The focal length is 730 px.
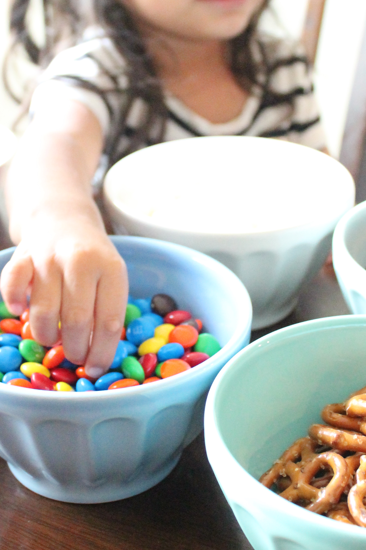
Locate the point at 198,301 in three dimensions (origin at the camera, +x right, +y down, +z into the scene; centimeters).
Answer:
(1, 2, 55)

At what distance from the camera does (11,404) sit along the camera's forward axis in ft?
1.29

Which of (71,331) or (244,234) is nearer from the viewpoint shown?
(71,331)

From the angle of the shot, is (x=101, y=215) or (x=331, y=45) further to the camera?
(x=331, y=45)

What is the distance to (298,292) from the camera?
0.62 metres

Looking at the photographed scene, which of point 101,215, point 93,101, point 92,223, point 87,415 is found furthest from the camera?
point 93,101

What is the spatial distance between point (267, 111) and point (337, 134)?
0.11 m

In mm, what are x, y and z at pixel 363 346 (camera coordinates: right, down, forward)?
(109, 43, 447)

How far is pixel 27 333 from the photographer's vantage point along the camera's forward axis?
1.68ft

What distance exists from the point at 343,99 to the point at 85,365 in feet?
2.28

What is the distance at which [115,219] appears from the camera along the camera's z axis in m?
0.59

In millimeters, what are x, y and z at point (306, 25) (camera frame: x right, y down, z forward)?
(171, -346, 985)

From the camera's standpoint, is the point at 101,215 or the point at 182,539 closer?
the point at 182,539

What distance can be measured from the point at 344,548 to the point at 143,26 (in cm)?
78

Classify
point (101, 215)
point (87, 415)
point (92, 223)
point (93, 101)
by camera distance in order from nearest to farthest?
1. point (87, 415)
2. point (92, 223)
3. point (101, 215)
4. point (93, 101)

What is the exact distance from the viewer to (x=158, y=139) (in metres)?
0.99

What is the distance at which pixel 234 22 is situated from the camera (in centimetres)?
95

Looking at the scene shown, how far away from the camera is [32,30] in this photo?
95 centimetres

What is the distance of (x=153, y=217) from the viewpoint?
0.62m

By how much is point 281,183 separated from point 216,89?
349 millimetres

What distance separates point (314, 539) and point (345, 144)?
791mm

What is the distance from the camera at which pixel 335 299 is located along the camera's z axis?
65 cm

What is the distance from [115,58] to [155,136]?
0.39ft
